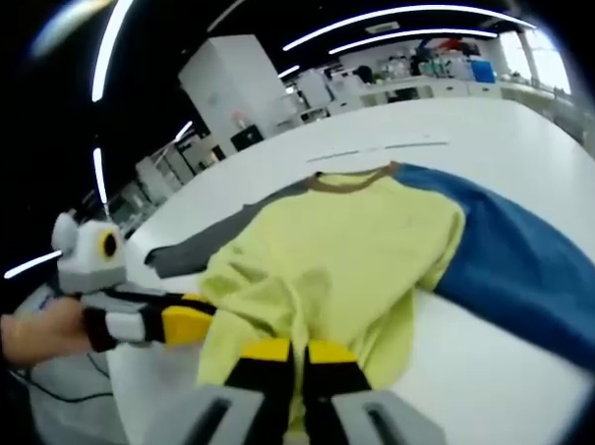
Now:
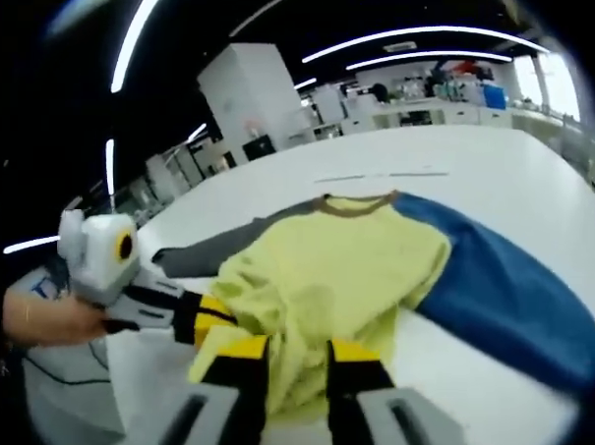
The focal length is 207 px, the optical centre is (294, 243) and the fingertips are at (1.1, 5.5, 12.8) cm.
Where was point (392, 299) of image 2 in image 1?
[406, 280]
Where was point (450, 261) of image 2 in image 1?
[466, 233]
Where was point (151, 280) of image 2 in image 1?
[134, 283]
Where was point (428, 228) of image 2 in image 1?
[436, 196]
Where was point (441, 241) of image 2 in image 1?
[453, 209]
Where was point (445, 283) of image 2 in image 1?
[462, 258]
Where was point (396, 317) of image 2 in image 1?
[413, 300]
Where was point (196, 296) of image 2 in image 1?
[176, 296]
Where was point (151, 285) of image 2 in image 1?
[136, 289]
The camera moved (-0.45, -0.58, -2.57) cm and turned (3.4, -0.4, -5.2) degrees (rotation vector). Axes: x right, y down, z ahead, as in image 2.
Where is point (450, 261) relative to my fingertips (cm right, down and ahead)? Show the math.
In image 1: (466, 233)
Lens distortion: too large to triangulate
Depth ≈ 14.9 cm
Right of the camera ≈ 14.3 cm
Down from the camera ≈ 1.7 cm
Offset = (right, down, depth) − fingertips = (14.3, 1.7, 14.9) − (1.1, 5.5, 12.8) = (13.2, -3.8, 2.1) cm
Is that point where the fingertips would close? no
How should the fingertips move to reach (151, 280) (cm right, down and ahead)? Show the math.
In image 1: (134, 283)
Lens distortion: too large to triangulate
Depth ≈ 17.5 cm
Right of the camera ≈ -14.8 cm
Down from the camera ≈ 3.9 cm
Offset = (right, down, depth) − fingertips = (-14.8, 3.9, 17.5) − (1.1, 5.5, 12.8) = (-15.9, -1.6, 4.7) cm
Is that point where the fingertips would close? no
